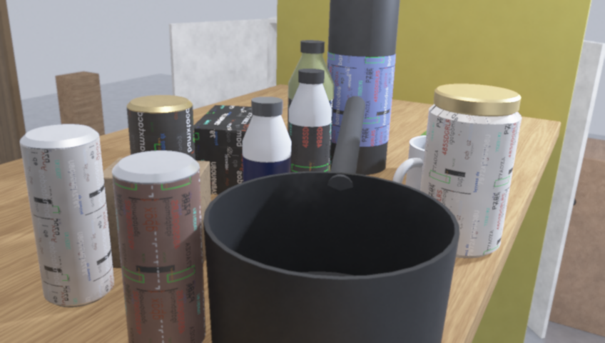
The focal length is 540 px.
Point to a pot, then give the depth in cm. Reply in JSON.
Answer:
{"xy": [329, 242], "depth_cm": 46.4}

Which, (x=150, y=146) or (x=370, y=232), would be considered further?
(x=150, y=146)

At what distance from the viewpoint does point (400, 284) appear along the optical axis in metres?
0.298

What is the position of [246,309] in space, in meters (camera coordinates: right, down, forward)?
(-0.033, 0.080, 0.315)

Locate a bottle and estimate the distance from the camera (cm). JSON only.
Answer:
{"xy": [309, 123], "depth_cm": 61.1}

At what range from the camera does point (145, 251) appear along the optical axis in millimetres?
331

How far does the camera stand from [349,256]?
46.5cm

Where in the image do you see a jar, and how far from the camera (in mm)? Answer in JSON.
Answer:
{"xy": [472, 160], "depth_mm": 474}

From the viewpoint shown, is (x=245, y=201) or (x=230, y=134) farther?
(x=230, y=134)

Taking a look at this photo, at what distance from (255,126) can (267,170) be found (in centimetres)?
4.3

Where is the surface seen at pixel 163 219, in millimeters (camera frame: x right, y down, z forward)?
(-83, 29, 326)

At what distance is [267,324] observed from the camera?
30.9 centimetres

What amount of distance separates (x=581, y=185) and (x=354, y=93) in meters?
1.405

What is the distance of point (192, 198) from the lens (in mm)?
337

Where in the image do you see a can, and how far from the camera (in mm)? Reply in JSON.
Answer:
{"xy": [68, 213], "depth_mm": 390}

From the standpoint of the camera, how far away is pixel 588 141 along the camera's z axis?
194.7 cm

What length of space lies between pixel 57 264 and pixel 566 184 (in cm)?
165.4

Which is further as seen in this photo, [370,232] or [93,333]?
[370,232]

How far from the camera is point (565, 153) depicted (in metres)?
1.705

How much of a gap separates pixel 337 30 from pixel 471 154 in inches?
10.88

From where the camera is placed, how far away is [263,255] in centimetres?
44.9
